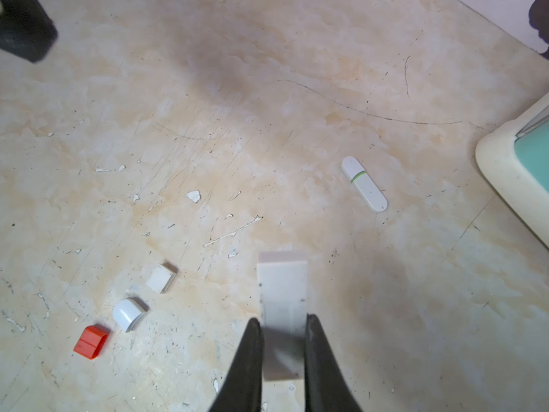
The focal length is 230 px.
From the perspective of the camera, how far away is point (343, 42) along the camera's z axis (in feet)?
0.941

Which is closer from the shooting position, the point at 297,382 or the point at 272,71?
the point at 297,382

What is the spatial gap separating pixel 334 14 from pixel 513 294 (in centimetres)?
35.3

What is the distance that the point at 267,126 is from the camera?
25.0 centimetres

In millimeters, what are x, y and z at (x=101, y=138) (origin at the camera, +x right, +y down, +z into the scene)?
(-182, -66, 245)

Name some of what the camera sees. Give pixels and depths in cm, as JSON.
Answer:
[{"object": "red cap", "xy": [91, 341], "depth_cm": 18.3}, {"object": "green-banded drive", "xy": [364, 183], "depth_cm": 22.3}, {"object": "table", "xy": [422, 321], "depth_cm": 19.3}, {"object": "rounded white cap", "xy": [129, 313], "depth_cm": 18.8}, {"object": "square white cap", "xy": [160, 278], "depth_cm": 19.7}, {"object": "squared plastic cover", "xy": [282, 257], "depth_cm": 8.7}]

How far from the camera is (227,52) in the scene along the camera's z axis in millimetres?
281

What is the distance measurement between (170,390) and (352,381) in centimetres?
13.9

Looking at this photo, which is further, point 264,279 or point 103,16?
point 103,16

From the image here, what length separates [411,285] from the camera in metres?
0.202

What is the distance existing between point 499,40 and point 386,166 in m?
0.249

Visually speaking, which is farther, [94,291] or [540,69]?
[540,69]

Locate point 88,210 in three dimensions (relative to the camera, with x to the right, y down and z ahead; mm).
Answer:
(-175, 4, 221)

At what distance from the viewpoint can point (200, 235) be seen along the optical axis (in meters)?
0.215

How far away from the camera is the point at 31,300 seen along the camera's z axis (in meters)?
0.199

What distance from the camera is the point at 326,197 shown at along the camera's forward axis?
0.740 ft

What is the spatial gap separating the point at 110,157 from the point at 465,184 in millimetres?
362

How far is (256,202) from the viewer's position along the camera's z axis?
224mm
